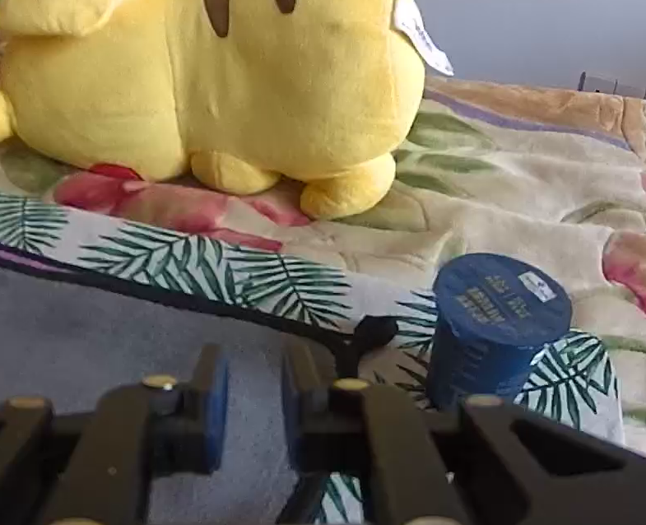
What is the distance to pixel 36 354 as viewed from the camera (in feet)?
0.95

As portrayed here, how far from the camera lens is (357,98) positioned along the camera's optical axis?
43.1 cm

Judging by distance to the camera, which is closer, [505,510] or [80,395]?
[505,510]

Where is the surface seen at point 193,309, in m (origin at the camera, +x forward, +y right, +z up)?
(0.345, -0.074, -0.028)

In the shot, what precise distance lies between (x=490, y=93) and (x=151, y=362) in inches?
20.68

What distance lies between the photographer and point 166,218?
17.76 inches

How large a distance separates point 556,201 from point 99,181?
15.87 inches

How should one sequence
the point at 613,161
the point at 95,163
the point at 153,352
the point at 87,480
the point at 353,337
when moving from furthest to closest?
1. the point at 613,161
2. the point at 95,163
3. the point at 353,337
4. the point at 153,352
5. the point at 87,480

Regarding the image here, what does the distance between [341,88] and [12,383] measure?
0.973 ft

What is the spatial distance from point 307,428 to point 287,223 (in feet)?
1.28

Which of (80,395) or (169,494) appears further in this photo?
(80,395)

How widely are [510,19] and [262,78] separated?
1070mm

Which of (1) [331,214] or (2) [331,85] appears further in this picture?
(1) [331,214]

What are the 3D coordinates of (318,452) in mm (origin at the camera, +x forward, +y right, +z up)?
(94, 0, -30)

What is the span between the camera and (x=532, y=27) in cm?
129.1

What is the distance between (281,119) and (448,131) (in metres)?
0.23

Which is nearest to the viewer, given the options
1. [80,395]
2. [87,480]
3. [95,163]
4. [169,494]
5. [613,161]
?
[87,480]

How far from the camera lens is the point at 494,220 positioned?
0.48 m

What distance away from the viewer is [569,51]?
1.30 metres

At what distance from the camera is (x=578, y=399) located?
31.4 cm

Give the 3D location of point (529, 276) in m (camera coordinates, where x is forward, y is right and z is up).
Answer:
(0.292, 0.103, -0.008)

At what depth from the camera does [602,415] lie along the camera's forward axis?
0.30m

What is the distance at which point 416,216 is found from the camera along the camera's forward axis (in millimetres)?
486
